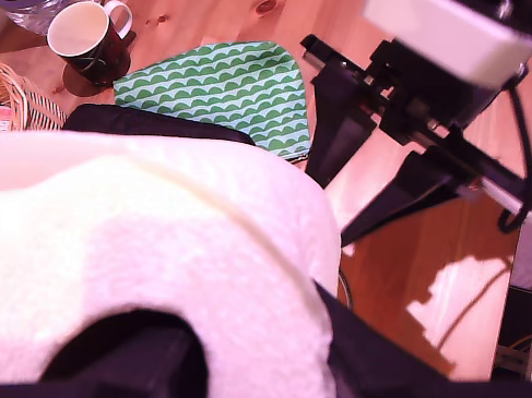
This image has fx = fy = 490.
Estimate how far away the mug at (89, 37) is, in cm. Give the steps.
Actual size ~ 9.8 cm
Edge pixels: (89, 1), (89, 81)
Size in pixels = 81 - 1 = 80 px
Distance from the camera = focal length * actual size / size in pixels = 490 * 9.8 / 80 = 60.0 cm
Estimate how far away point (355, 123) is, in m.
0.298
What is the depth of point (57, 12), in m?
0.674
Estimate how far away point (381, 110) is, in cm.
29.2
